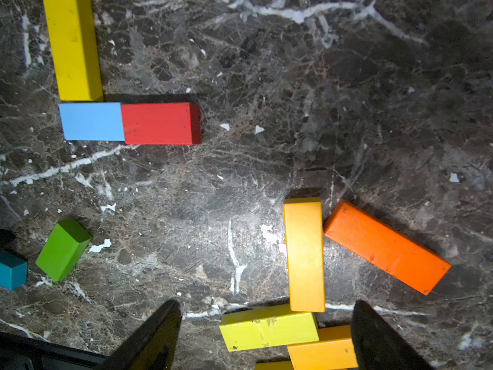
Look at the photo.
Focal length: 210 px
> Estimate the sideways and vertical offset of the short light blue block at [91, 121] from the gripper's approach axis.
left 14.3 cm / up 5.8 cm
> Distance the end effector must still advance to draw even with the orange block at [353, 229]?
approximately 6.4 cm
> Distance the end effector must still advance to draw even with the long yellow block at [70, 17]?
approximately 12.9 cm
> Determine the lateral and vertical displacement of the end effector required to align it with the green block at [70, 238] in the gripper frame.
left 18.9 cm / down 4.1 cm
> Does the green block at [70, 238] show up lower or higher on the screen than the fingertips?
higher
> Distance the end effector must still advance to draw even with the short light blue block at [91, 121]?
approximately 11.1 cm
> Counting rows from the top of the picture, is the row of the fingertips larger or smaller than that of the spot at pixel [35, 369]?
smaller
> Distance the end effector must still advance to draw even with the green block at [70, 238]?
approximately 9.5 cm
